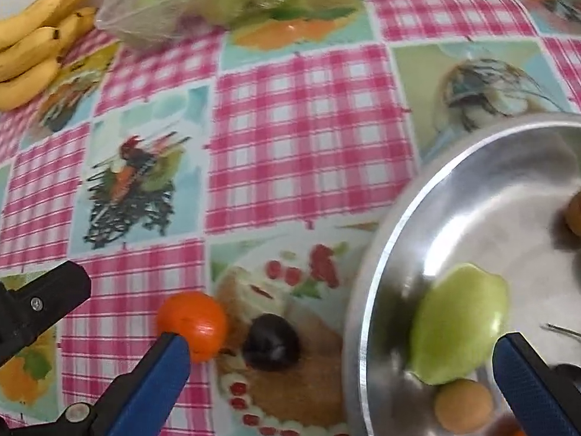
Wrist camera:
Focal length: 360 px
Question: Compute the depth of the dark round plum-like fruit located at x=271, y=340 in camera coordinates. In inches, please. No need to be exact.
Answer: About 6 inches

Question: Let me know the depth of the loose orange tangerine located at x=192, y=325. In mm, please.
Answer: About 151 millimeters

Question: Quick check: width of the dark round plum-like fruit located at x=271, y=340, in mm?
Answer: About 27 millimeters

